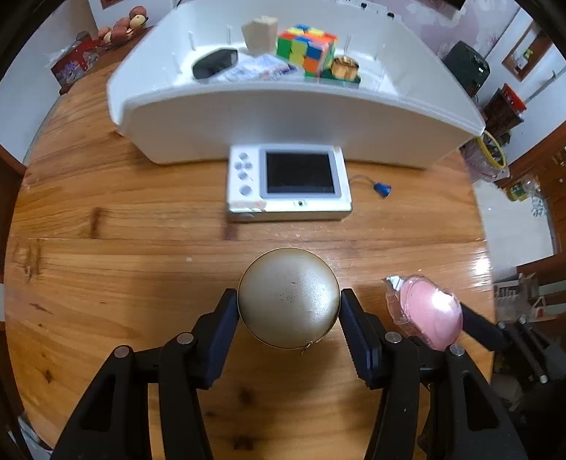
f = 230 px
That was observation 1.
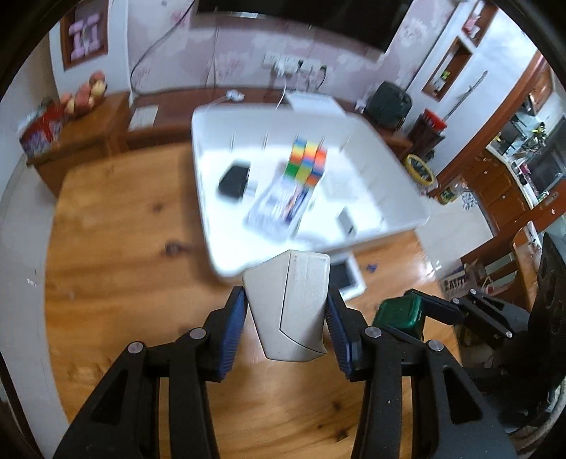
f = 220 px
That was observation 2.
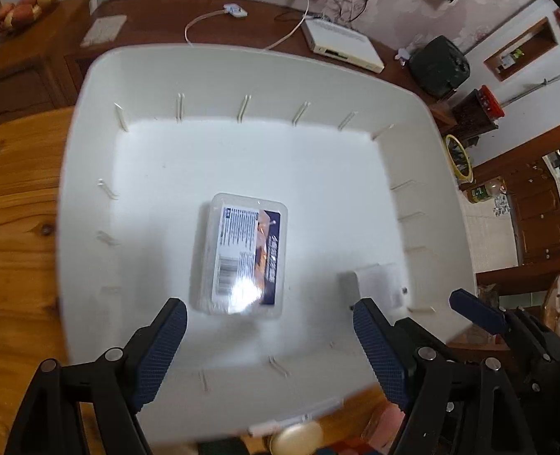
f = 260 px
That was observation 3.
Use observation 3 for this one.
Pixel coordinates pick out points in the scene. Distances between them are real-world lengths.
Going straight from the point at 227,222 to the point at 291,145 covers 10 centimeters.
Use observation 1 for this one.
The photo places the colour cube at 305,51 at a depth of 18 centimeters.
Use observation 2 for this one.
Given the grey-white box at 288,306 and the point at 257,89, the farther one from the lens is the point at 257,89.
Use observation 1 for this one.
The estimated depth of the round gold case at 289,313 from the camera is 11 centimeters.
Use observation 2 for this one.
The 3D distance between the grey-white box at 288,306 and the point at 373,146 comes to 35 centimeters.
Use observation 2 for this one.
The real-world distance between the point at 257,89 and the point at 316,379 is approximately 128 centimeters.
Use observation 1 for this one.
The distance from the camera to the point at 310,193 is 15 centimeters.
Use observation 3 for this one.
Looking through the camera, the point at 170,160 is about 18 centimeters away.
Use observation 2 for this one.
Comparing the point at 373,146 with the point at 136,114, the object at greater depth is the point at 136,114.
